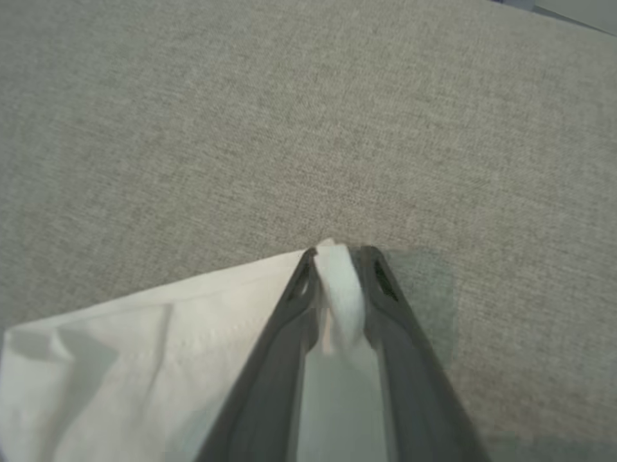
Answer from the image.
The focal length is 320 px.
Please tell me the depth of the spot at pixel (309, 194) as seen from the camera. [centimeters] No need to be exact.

10 centimeters.

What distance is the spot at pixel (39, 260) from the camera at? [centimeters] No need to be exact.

11 centimeters.

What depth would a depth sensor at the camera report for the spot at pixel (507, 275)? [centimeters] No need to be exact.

9 centimeters.

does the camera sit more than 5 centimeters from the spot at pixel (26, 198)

Yes.

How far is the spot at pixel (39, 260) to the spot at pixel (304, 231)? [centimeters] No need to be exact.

9 centimeters.

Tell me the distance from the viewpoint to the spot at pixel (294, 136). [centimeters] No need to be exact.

11 centimeters.

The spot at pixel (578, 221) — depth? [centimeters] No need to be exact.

9 centimeters.

